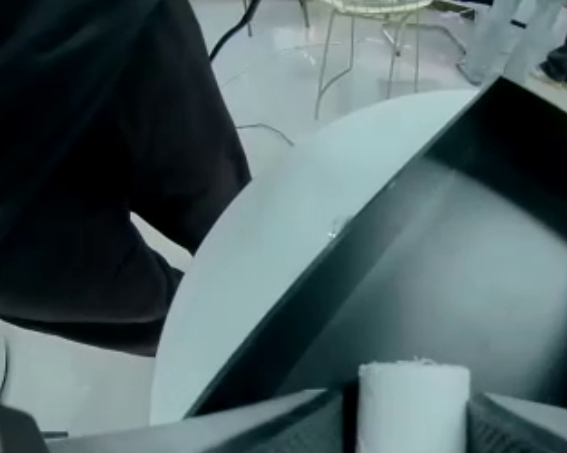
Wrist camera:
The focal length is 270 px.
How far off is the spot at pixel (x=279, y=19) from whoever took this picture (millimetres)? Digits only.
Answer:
1765
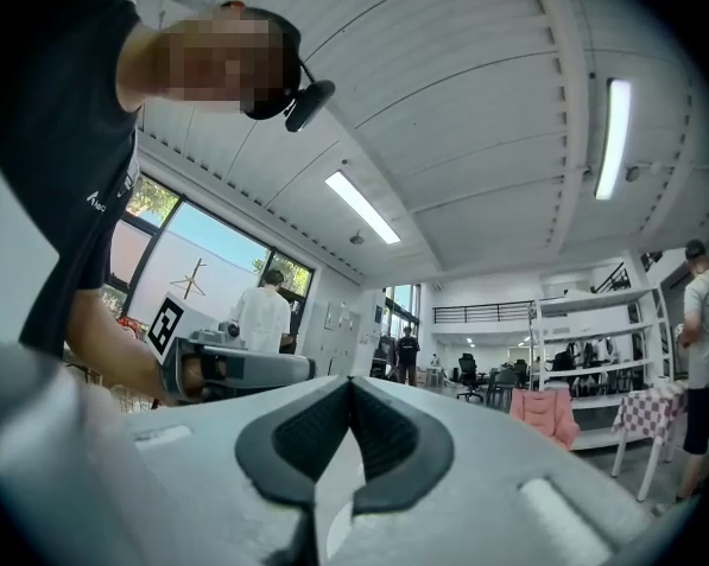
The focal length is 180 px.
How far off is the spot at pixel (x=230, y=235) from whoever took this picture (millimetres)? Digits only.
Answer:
2627
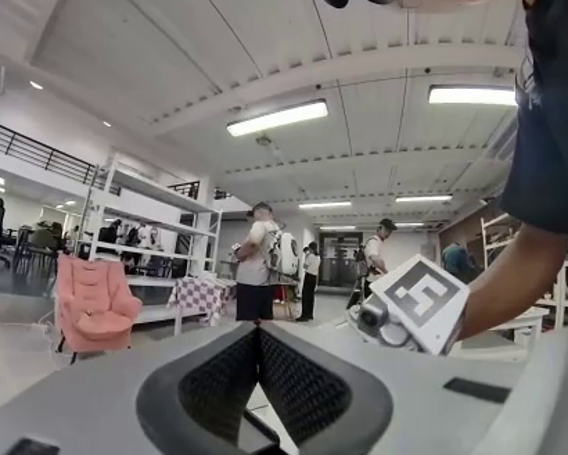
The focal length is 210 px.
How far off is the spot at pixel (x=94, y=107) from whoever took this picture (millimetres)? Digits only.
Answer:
1804
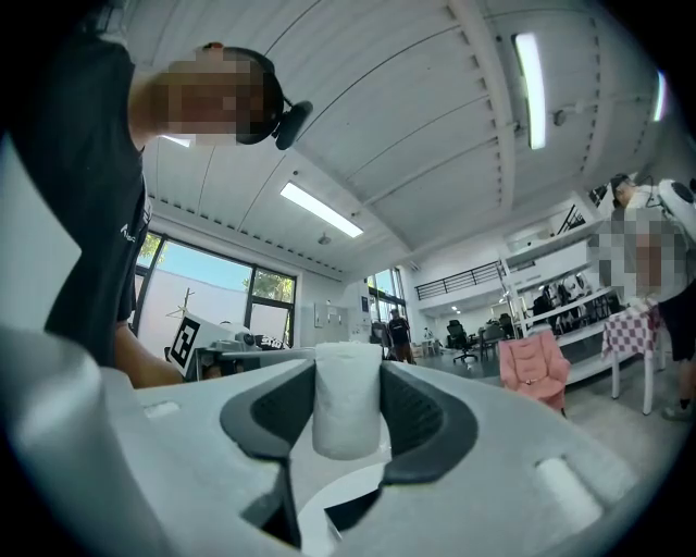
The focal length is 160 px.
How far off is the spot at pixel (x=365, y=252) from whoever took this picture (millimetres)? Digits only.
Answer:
3559
